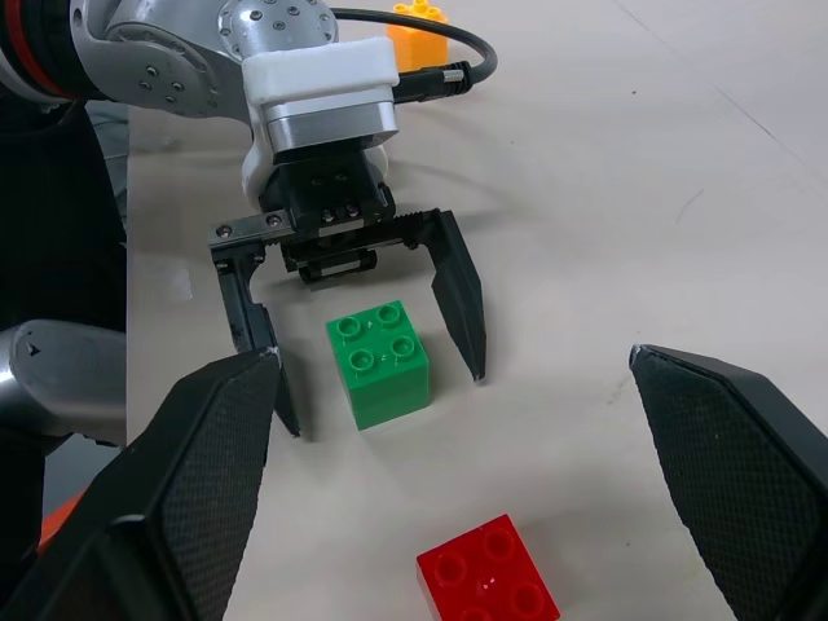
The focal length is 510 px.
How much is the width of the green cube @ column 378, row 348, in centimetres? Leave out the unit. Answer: 3.1
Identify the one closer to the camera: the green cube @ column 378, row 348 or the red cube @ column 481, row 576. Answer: red cube
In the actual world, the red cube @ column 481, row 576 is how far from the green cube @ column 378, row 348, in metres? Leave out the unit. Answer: 0.084
